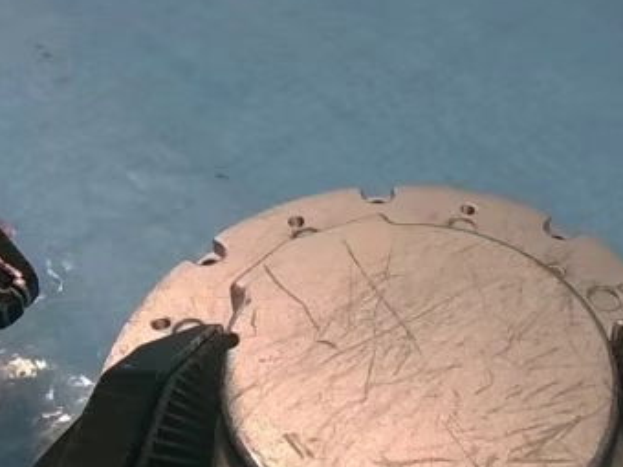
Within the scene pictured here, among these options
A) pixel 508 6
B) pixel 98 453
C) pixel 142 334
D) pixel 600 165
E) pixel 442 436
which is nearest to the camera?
pixel 98 453

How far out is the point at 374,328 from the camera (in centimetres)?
10.3

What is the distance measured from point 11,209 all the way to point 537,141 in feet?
0.490

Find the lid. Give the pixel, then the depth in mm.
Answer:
[420, 380], 96 mm

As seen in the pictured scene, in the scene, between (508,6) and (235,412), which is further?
(508,6)

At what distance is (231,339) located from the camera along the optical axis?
105mm

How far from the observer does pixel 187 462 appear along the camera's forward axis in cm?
8.2

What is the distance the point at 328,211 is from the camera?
0.427ft

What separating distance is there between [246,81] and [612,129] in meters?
0.115

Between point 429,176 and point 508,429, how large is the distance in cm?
11.8

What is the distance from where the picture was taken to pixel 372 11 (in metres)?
0.267

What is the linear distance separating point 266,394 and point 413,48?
7.02 inches

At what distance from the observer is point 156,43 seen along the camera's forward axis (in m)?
0.256

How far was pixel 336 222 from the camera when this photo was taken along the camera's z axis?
0.419 feet

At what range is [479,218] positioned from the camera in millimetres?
128

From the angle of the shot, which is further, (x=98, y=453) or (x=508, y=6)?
(x=508, y=6)

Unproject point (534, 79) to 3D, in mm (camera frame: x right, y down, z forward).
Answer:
(72, -50, 234)

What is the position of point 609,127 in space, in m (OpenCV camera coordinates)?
(0.090, -0.032, 0.216)
